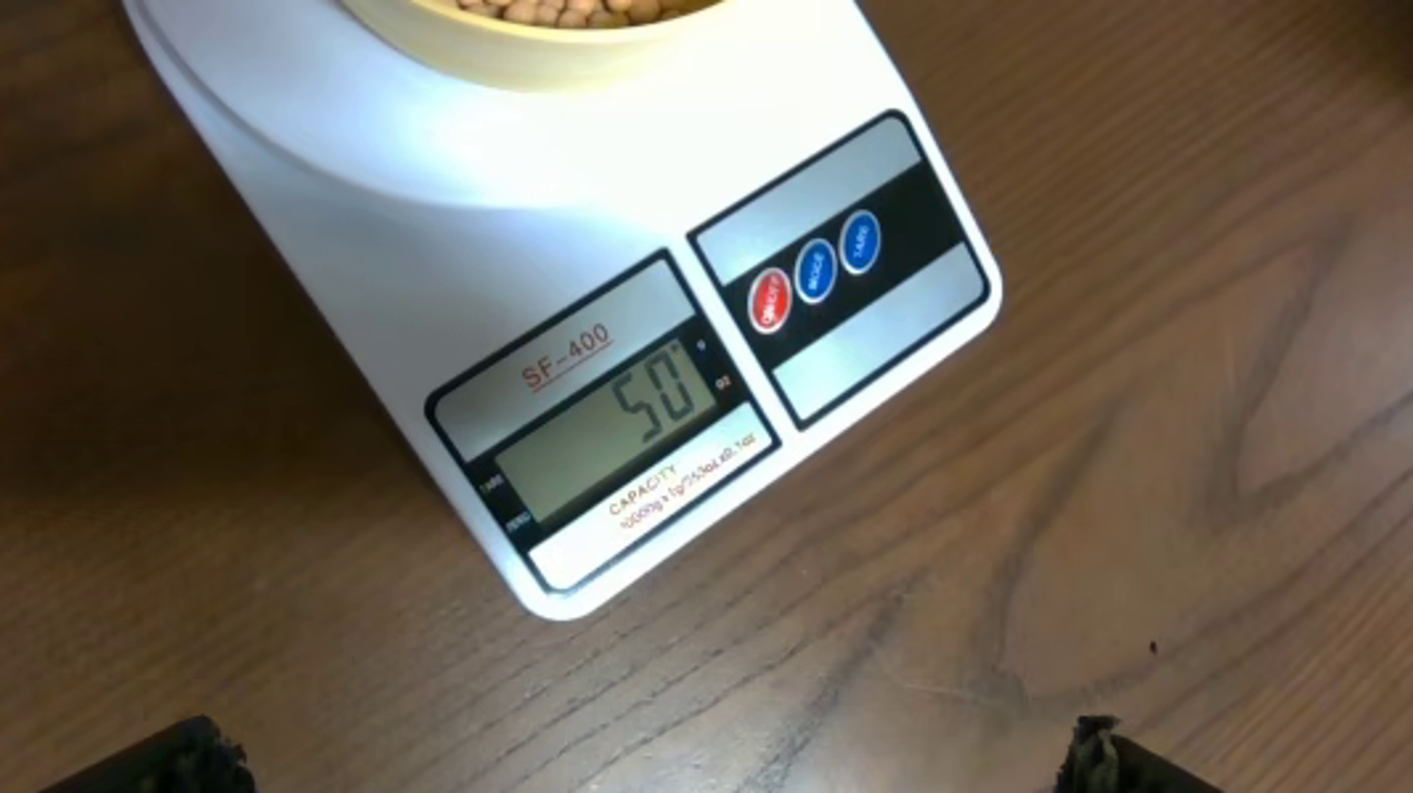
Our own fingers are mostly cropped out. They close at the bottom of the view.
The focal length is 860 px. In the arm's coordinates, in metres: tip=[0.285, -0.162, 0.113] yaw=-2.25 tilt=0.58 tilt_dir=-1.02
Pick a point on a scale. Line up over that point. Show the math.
Scale: pixel (637, 274)
Spot straight below the gripper: (551, 658)
Offset right in the image ≈ 0.014 m
Offset up in the image ≈ 0.089 m
Image right, in the arm's axes = (cos(yaw), sin(yaw)) = (cos(-2.25), sin(-2.25)) = (-0.628, -0.778)
Image up, in the arm's axes = (-sin(yaw), cos(yaw)) = (0.778, -0.628)
Move = offset right * image right + offset up * image up = 0.014 * (-0.628, -0.778) + 0.089 * (0.778, -0.628) = (0.060, -0.067) m
New position = tip + move = (0.285, -0.162) + (0.060, -0.067) = (0.345, -0.229) m
Length of the move = sqrt(0.060^2 + (-0.067)^2) = 0.090 m
Lined up before the move (within 0.02 m)? 0.090 >= 0.02, so no
